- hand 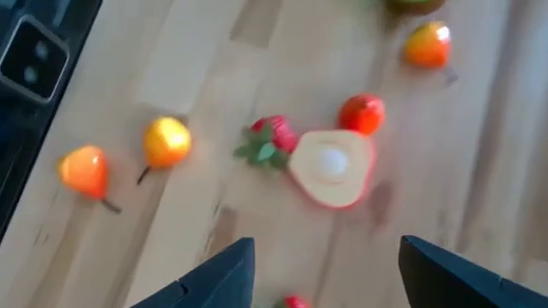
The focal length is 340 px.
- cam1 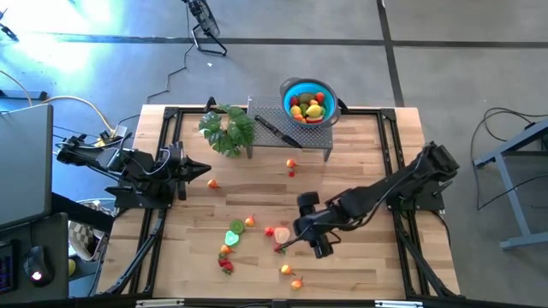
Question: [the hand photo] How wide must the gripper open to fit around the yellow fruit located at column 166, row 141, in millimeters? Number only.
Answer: 31

